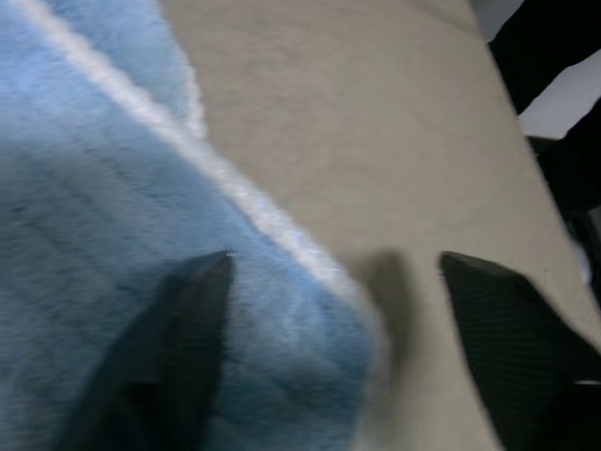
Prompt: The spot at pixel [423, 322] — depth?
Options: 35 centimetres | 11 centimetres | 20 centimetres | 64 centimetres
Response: 11 centimetres

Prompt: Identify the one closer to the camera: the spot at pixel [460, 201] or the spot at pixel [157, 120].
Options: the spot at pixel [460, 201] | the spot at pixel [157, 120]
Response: the spot at pixel [157, 120]

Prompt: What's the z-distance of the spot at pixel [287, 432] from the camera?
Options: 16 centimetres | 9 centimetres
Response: 9 centimetres

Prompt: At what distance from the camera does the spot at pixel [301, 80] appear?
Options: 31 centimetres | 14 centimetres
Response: 14 centimetres

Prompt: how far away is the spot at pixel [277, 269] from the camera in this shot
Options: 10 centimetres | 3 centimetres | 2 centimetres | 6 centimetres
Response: 10 centimetres

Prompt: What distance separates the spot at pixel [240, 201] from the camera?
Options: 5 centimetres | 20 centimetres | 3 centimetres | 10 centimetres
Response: 10 centimetres

